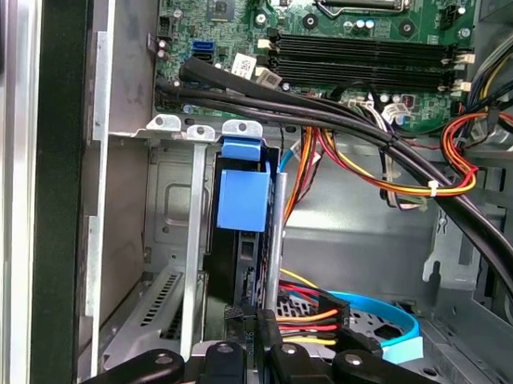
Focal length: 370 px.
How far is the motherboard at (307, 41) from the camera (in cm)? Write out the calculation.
Actual span ≈ 24.4 cm
Edges: (157, 41), (470, 41)
Span in pixels = 470 − 157 = 313 px
Distance = focal length × actual span ÷ span in pixels = 370 × 24.4 ÷ 313 = 28.8 cm
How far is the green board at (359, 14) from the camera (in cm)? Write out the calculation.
Actual span ≈ 24.5 cm
Edges: (160, 14), (474, 14)
Span in pixels = 474 − 160 = 314 px
Distance = focal length × actual span ÷ span in pixels = 370 × 24.5 ÷ 314 = 28.9 cm
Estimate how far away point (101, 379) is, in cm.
9.1
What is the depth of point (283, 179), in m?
0.170
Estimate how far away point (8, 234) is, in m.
0.335
